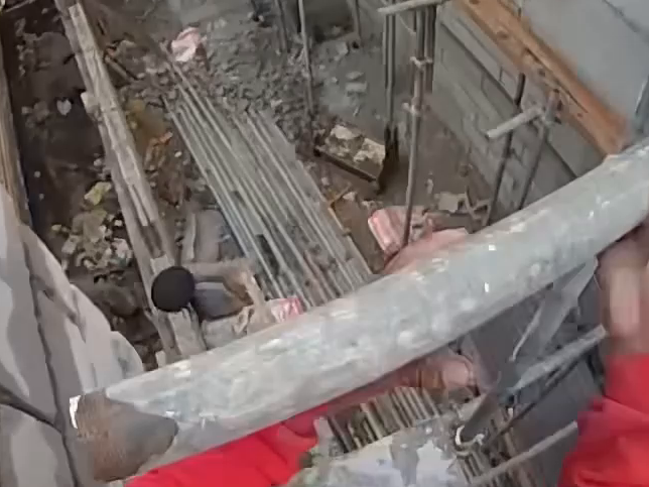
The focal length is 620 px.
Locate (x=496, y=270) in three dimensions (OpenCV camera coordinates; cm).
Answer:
(9.6, 1.7, 33.4)

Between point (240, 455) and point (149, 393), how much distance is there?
10.0 cm

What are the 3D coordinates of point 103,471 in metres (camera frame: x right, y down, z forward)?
(-0.098, 0.112, 0.269)

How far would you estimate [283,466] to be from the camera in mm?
400

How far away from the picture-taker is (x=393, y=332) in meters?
0.313

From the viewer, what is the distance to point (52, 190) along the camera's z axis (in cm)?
594.5

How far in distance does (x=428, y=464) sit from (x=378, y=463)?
11.9cm

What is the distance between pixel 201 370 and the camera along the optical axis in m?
0.292

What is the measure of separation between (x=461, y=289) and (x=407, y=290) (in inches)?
1.20

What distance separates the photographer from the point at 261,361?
0.963 ft

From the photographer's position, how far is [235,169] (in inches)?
226.51

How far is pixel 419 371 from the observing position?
370 millimetres

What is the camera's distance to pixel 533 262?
0.343 meters

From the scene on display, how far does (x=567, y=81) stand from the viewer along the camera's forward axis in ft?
8.162

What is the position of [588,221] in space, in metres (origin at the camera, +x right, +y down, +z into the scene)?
(0.167, -0.008, 0.362)
